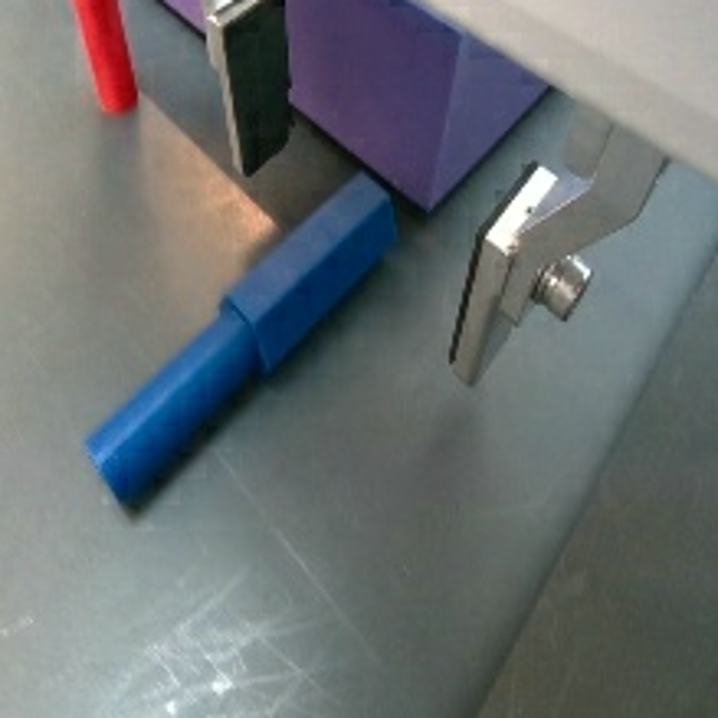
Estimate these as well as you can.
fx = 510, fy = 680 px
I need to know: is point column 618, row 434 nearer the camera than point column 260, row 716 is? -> No.
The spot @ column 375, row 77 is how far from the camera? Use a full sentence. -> In this image, the depth of the spot @ column 375, row 77 is roughly 163 mm.
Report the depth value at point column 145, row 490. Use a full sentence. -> The photo places point column 145, row 490 at a depth of 130 mm.
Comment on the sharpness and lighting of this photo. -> The photo is somewhat soft and low in detail, with bright glare reflecting off the surface near the bottom.
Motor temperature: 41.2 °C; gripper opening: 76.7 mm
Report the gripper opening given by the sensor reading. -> 76.7 mm
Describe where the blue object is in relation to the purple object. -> The blue object lies on the grey surface next to the purple block.
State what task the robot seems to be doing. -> The open gripper seems to be positioned to pick up the blue peg-like object, though it isn't holding it yet.
